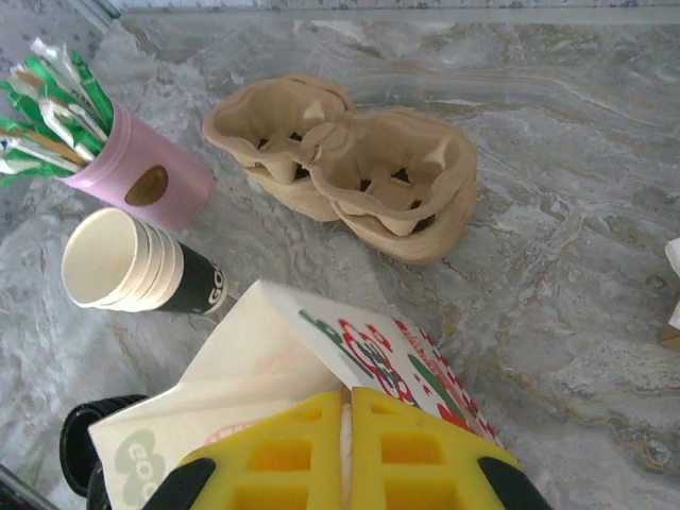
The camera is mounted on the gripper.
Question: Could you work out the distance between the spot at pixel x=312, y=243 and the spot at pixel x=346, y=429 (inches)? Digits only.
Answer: 16.1

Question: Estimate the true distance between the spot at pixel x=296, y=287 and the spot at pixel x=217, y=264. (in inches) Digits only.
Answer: 4.6

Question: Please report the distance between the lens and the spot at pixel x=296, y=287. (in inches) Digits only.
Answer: 18.5

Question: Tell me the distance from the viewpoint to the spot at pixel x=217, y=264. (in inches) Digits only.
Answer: 20.3

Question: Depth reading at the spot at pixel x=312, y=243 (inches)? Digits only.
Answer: 18.8

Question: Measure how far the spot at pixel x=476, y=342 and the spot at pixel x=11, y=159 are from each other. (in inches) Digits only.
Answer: 18.7

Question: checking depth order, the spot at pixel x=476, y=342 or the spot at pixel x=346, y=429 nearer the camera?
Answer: spot at pixel x=346, y=429

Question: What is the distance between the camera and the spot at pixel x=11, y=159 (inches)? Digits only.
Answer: 15.4

